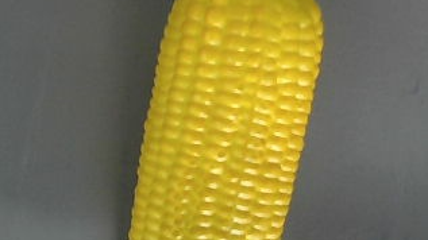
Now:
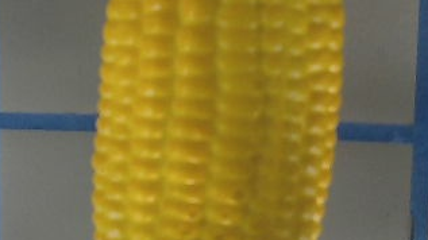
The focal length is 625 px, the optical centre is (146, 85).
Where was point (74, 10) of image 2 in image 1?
out of view
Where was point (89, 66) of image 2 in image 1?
out of view
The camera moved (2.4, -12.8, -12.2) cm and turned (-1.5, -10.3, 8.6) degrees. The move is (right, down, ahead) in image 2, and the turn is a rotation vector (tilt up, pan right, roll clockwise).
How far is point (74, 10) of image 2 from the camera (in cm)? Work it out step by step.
Match in image 1: out of view, so can't triangulate
Depth by eye ≈ 35.1 cm
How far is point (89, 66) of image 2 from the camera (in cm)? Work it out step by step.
Match in image 1: out of view, so can't triangulate
Depth by eye ≈ 35.2 cm
